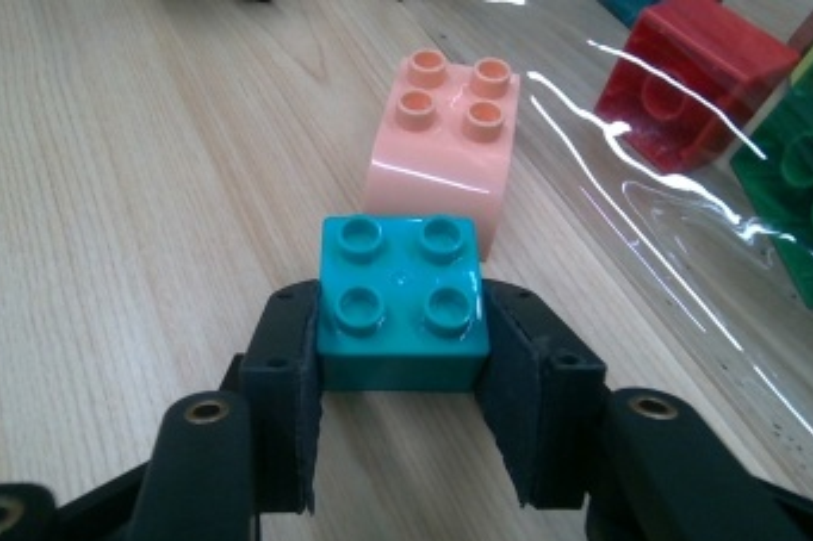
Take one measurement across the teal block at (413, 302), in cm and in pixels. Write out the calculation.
Real size ~ 2.6 cm
Edges: (320, 302), (482, 302)
Size in the image = 482 - 320 = 162 px
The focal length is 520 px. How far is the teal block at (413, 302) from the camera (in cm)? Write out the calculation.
Distance from the camera = focal length * real size / size in the image = 520 * 2.6 / 162 = 8.3 cm
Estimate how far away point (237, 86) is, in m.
0.159
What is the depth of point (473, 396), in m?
0.106
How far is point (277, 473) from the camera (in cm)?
7.0
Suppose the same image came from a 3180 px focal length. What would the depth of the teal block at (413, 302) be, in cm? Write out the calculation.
Distance from the camera = focal length * real size / size in the image = 3180 * 2.6 / 162 = 51.0 cm
